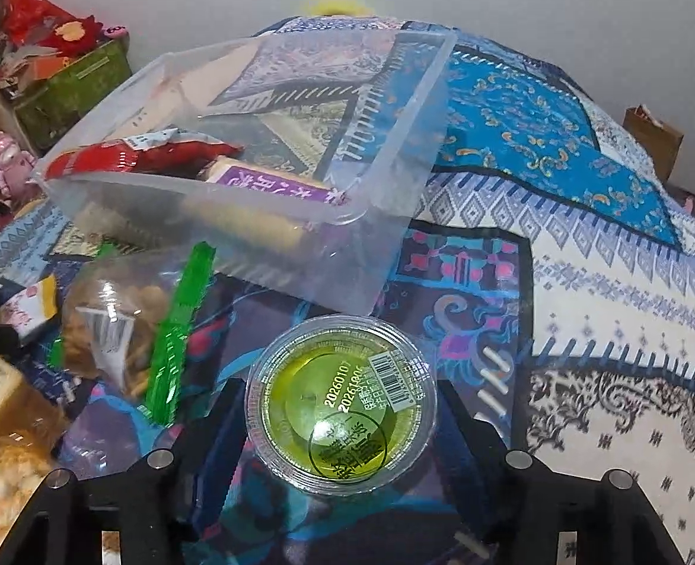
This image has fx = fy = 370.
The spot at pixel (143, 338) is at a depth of 12.5 centimetres.
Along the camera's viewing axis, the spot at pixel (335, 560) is 9.5 centimetres out.
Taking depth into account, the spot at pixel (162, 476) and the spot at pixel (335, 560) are 6.9 centimetres apart.
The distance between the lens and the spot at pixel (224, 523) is 10.5 centimetres.
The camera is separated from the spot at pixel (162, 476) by 6.4 centimetres.
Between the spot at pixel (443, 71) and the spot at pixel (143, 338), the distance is 17.7 centimetres.
